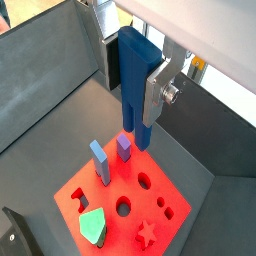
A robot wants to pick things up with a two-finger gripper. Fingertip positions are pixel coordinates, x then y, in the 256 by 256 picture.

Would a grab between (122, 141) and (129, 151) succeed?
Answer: No

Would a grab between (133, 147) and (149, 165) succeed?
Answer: No

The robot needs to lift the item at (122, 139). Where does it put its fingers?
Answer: [[116, 133], [131, 167]]

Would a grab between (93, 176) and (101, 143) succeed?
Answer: Yes

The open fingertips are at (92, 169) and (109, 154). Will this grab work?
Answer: Yes

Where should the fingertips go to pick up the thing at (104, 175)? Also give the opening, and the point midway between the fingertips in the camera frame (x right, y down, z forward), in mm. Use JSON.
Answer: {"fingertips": [[92, 167], [107, 153]], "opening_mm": 39, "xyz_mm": [-53, 51, 329]}

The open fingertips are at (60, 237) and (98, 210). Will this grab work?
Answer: No

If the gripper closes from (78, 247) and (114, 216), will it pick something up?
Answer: Yes

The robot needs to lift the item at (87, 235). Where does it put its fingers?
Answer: [[83, 248], [109, 209]]

